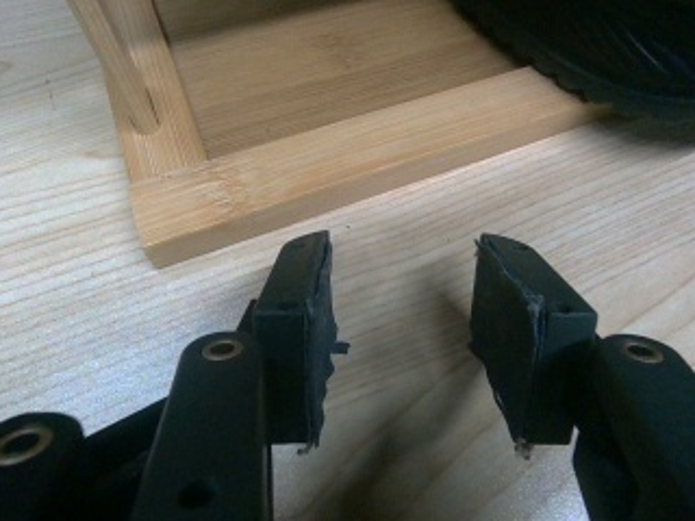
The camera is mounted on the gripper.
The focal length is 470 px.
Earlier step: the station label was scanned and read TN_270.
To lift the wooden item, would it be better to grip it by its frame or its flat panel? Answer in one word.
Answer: Frame
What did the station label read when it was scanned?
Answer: The station label read TN_270.
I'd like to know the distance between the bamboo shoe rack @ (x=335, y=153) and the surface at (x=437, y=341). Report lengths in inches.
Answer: Roughly 2.1 inches.
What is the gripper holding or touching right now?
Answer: The gripper is not holding anything; its jaws are open with nothing between them.
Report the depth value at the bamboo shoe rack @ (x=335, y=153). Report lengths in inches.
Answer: Roughly 4.8 inches.
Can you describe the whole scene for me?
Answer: Two black gripper jaws reach in from the bottom of the view over a pale wood-grain surface. Beyond them is part of a light wooden frame with a flat panel and a slanted wooden bar. A dark object with a bumpy edge rests at the upper right, partly out of view.
